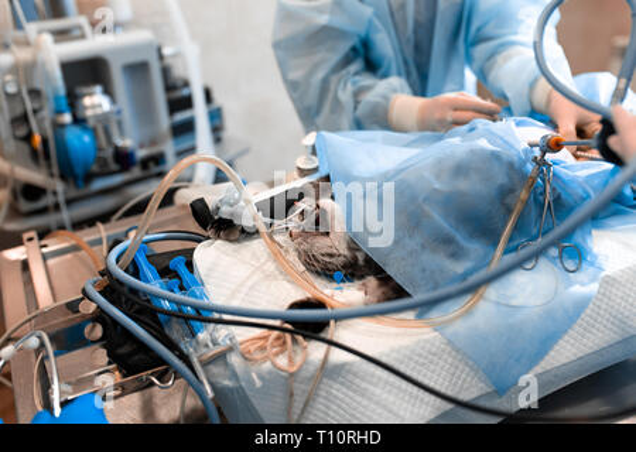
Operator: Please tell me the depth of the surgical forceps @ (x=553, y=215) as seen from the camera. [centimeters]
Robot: 81.8 centimeters
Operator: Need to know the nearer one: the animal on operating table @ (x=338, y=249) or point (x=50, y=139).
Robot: the animal on operating table @ (x=338, y=249)
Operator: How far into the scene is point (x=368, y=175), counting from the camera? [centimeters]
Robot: 85.2 centimeters
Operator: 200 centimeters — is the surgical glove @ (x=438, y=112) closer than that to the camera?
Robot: yes
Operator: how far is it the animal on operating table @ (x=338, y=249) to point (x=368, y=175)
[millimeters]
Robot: 100 millimeters
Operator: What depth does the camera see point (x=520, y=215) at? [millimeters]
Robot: 824 millimeters
